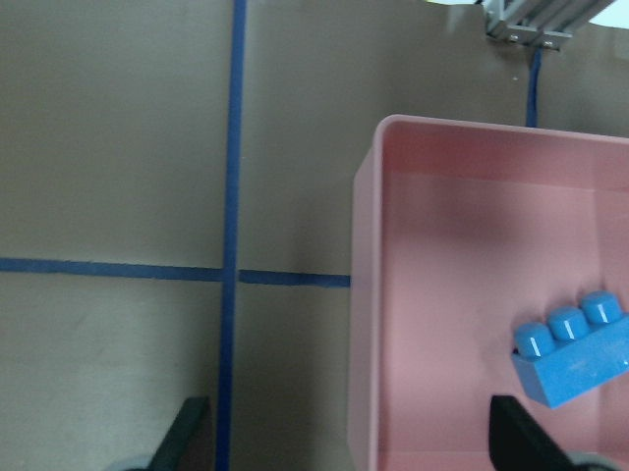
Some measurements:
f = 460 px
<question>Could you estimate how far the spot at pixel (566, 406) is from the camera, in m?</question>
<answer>0.377m</answer>
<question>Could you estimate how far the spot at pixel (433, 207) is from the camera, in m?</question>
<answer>0.368m</answer>
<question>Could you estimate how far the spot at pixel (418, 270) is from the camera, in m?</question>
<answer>0.364m</answer>
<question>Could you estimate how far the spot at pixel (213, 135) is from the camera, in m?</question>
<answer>0.351m</answer>
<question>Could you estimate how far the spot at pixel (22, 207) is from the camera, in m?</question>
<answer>0.330m</answer>
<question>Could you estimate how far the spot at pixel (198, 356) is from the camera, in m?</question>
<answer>0.340m</answer>
